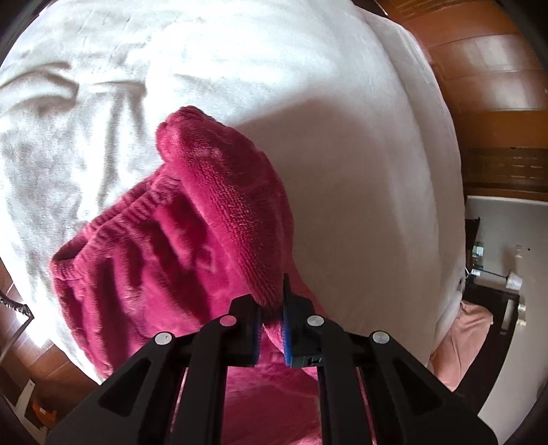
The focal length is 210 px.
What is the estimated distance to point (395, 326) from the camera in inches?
14.01

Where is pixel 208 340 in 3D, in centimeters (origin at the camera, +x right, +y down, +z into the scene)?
(-2.3, 4.0, 6.3)

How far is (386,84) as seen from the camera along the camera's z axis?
0.257 meters

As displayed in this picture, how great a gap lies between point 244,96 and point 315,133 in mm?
98

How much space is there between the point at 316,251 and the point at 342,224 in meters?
0.052

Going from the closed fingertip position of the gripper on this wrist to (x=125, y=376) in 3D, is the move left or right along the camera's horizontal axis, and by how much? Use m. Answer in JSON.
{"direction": "left", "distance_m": 0.046}

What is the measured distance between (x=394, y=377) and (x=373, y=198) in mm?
271

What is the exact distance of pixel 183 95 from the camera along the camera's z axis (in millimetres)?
196

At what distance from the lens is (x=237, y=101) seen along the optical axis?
0.212 m

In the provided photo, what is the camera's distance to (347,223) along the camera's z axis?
27.5 centimetres

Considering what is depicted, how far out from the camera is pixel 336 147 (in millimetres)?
250

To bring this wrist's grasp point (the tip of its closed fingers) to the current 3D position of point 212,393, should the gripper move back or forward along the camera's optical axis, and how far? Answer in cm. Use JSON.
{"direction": "back", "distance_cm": 9.0}

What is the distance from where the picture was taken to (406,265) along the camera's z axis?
325mm

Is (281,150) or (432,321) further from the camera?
(432,321)

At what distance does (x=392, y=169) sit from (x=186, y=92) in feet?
0.994

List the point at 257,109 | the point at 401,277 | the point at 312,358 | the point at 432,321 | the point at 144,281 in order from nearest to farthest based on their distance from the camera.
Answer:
the point at 312,358 < the point at 144,281 < the point at 257,109 < the point at 401,277 < the point at 432,321

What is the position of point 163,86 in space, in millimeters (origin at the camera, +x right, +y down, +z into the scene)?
(-130, -163, 184)

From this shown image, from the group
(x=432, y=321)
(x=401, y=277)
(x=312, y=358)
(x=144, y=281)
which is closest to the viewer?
(x=312, y=358)

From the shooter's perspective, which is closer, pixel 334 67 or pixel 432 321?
pixel 334 67

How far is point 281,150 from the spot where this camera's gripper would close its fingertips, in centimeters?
16.2

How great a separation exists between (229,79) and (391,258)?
352 millimetres

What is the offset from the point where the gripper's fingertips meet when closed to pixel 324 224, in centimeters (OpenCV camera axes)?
(6.5, -3.6, 13.6)

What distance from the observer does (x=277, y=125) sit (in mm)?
229

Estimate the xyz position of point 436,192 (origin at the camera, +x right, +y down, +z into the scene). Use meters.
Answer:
(0.625, -0.125, 0.628)

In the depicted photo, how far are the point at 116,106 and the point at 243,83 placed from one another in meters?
0.155

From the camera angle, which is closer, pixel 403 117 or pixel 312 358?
pixel 312 358

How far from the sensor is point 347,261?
285 millimetres
